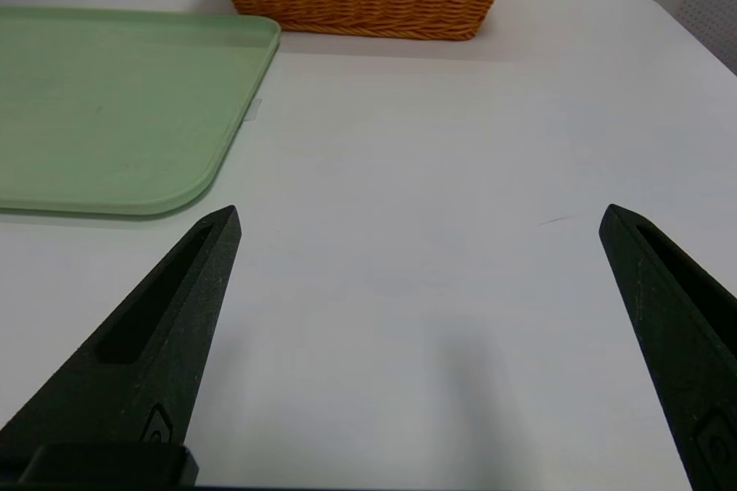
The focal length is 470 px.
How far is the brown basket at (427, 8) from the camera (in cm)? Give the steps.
True size: about 23.0 cm
Edge pixels: (236, 8), (489, 8)
Size in pixels = 489 - 236 = 253 px
Depth = focal length * true size / size in pixels = 470 * 23.0 / 253 = 42.7 cm
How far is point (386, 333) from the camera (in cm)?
20.9
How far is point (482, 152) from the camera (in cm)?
31.6
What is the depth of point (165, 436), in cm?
8.3
